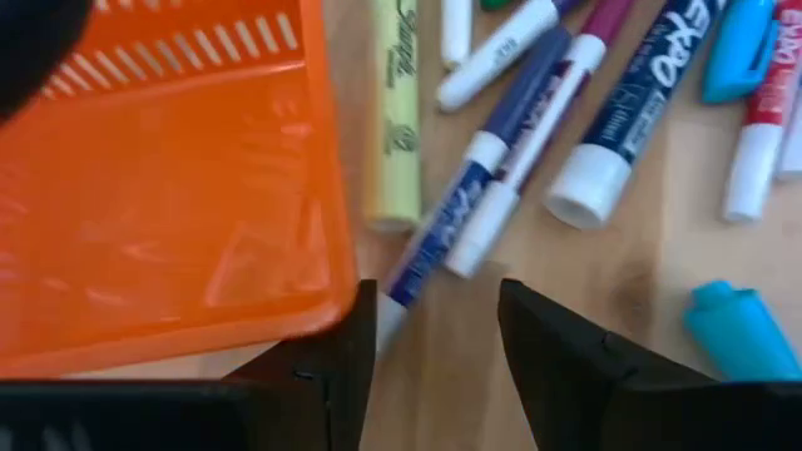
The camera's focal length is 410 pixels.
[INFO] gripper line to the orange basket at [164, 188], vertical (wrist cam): 2.1 centimetres up
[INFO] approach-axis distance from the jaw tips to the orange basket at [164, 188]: 4.1 centimetres
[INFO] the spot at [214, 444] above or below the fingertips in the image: below
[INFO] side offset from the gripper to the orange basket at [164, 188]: 9.4 centimetres to the left
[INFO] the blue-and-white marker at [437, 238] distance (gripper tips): 2.1 centimetres
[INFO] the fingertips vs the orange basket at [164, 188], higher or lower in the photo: lower
